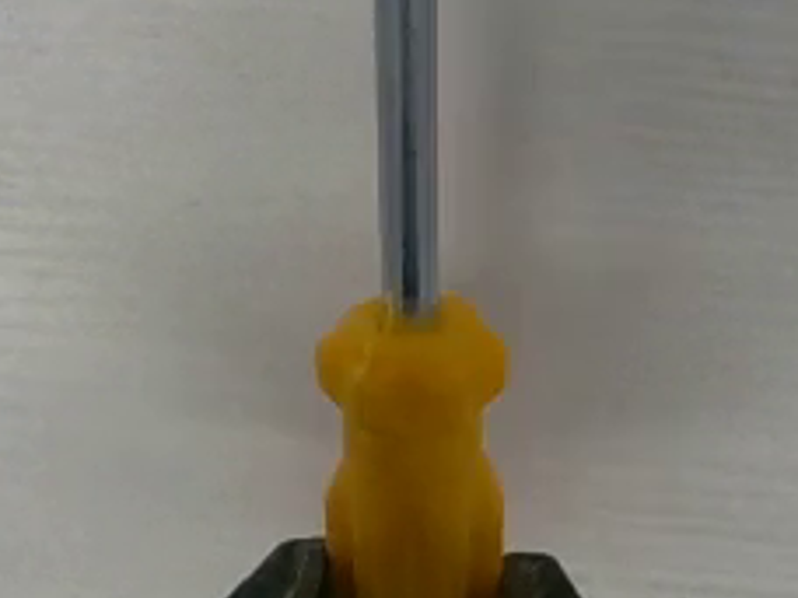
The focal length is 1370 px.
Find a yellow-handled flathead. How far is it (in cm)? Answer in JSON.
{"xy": [418, 515], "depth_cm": 12.7}
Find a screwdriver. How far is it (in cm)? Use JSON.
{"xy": [411, 365], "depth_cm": 12.2}
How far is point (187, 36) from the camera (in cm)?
13.1
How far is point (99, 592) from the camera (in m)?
0.165
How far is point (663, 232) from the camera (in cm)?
14.3
